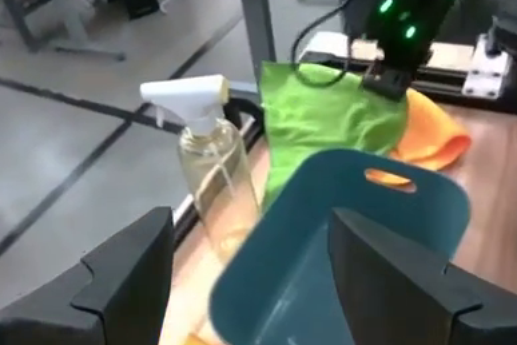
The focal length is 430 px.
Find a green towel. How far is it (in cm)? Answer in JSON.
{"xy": [337, 117], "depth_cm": 71.4}
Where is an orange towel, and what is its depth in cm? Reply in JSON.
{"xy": [434, 142], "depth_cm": 63.6}
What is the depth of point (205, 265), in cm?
59.4
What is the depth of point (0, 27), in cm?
388.0
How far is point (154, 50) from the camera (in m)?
3.111
